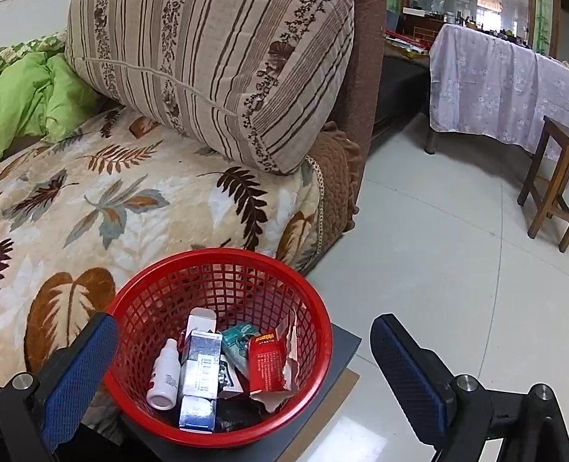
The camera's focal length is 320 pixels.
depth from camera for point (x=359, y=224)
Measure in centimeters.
Somewhere near 110.8 cm.

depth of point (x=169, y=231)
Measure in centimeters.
Estimated at 37.5 cm.

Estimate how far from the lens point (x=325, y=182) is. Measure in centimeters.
That's 56.6 cm.

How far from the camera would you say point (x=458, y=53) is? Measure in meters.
The camera is 1.266 m from point (x=458, y=53).

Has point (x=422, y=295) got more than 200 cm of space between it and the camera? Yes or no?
No.

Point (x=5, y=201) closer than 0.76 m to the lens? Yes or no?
Yes.

